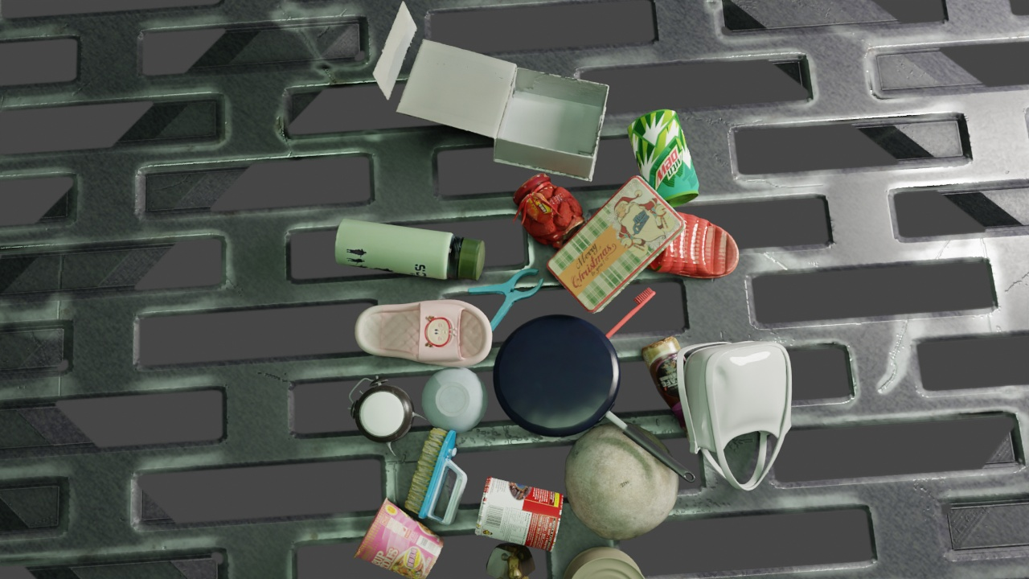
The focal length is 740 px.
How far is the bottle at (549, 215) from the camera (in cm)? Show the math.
Opposite edges: (521, 185), (572, 235)
Actual size ≈ 11.4 cm
Size in pixels = √((572 − 521)² + (235 − 185)²) = 71 px
Depth = focal length × actual size ÷ size in pixels = 740 × 11.4 ÷ 71 = 118.8 cm
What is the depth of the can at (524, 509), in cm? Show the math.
Opposite edges: (479, 506), (559, 524)
Actual size ≈ 12.3 cm
Size in pixels = √((559 − 479)² + (524 − 506)²) = 82 px
Depth = focal length × actual size ÷ size in pixels = 740 × 12.3 ÷ 82 = 111.0 cm
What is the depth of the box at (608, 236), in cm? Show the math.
Opposite edges: (662, 197), (569, 291)
Actual size ≈ 20.7 cm
Size in pixels = √((662 − 569)² + (291 − 197)²) = 132 px
Depth = focal length × actual size ÷ size in pixels = 740 × 20.7 ÷ 132 = 116.0 cm
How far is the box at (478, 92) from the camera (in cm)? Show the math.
Opposite edges: (379, 56), (599, 143)
Actual size ≈ 37.7 cm
Size in pixels = √((599 − 379)² + (143 − 56)²) = 237 px
Depth = focal length × actual size ÷ size in pixels = 740 × 37.7 ÷ 237 = 117.7 cm
